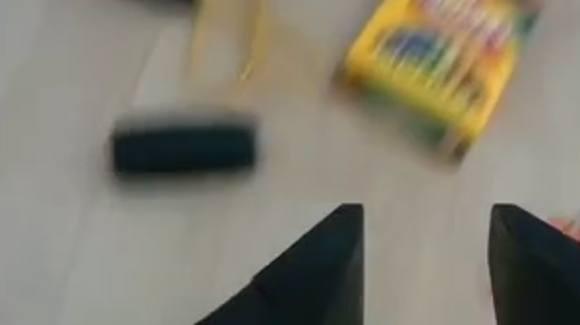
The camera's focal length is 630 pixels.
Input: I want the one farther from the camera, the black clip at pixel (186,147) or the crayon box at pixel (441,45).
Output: As for the black clip at pixel (186,147) and the crayon box at pixel (441,45), the farther away is the crayon box.
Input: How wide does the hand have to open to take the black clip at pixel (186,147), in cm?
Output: The estimated width of the black clip at pixel (186,147) is 2.2 centimeters.
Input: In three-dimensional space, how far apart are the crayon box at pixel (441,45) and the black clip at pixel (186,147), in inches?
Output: The estimated distance from the black clip at pixel (186,147) to the crayon box at pixel (441,45) is 5.1 inches.
